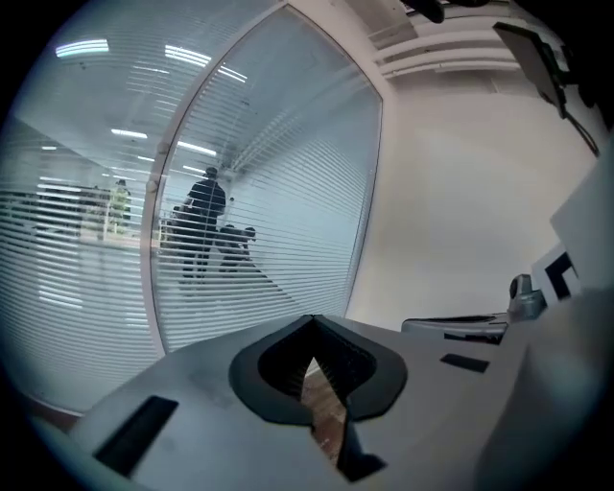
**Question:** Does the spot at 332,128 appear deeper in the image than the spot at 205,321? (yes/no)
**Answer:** yes

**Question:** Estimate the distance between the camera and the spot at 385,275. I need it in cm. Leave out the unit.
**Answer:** 103.6

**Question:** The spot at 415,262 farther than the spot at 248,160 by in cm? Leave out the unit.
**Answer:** 44.6

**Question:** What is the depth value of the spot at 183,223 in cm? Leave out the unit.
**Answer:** 34.8

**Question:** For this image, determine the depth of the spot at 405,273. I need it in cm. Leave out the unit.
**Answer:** 92.8

